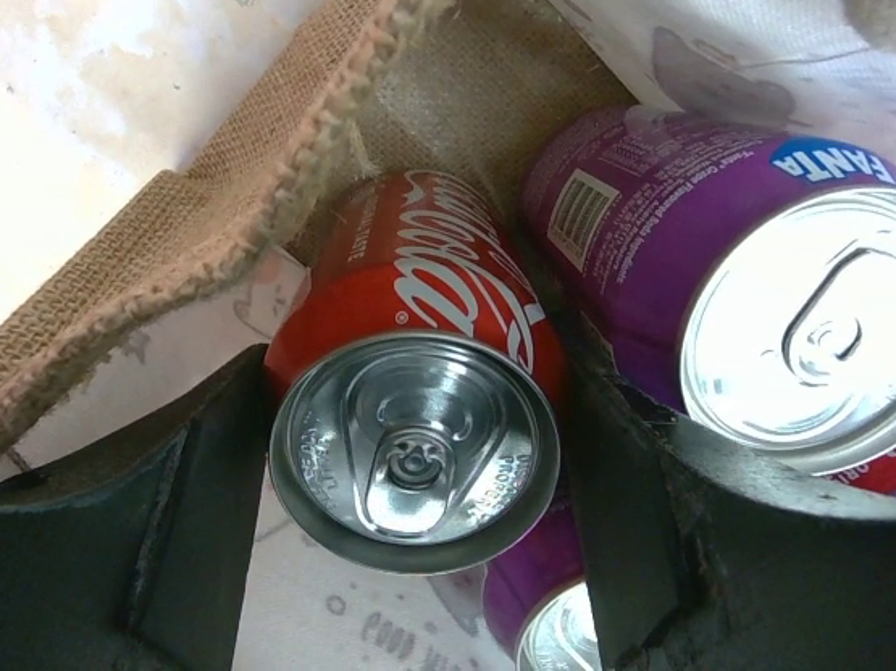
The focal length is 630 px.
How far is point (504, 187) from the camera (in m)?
0.210
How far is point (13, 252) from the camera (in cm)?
22.3
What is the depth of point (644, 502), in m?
0.089
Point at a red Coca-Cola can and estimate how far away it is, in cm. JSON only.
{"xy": [415, 360], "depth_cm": 11.0}
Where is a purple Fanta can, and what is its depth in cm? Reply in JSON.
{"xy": [741, 260], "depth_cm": 10.1}
